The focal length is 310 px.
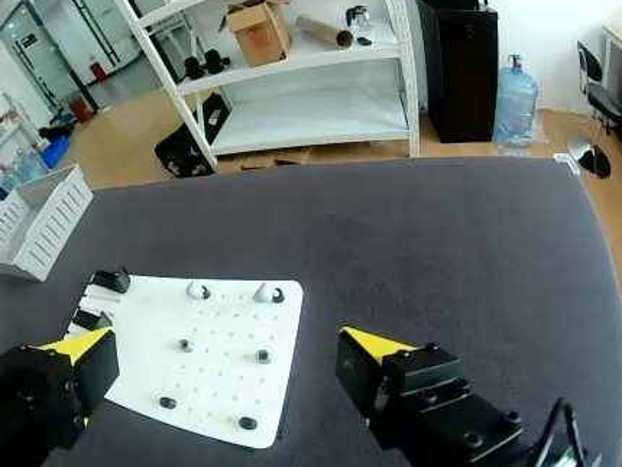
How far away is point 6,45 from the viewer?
190.4cm

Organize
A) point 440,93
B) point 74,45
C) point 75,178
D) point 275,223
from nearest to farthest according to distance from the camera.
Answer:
point 275,223
point 75,178
point 440,93
point 74,45

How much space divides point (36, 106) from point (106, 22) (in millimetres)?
1605

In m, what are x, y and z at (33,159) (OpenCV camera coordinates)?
(-2.229, -0.627, 1.695)

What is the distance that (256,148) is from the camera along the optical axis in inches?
62.38

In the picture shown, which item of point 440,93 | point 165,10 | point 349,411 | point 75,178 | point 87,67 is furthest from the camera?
point 87,67

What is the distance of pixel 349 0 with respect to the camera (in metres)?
1.266

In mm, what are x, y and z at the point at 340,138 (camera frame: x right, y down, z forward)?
(160, -465, 1463)

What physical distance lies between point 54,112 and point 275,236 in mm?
4539

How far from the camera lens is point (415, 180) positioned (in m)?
0.357

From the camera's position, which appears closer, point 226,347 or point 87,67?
point 226,347

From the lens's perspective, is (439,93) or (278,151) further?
(278,151)

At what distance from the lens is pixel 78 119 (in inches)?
124.86

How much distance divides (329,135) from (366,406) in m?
1.481

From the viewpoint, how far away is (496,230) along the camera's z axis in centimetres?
29.0

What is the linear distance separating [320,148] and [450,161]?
1363mm

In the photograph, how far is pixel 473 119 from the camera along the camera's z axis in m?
1.332

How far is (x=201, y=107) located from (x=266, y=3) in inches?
31.26

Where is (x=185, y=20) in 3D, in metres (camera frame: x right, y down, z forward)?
(-0.648, -1.256, 1.360)

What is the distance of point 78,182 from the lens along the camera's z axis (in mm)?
456

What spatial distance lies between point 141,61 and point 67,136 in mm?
1467

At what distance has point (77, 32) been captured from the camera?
2.347 meters

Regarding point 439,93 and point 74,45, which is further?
point 74,45
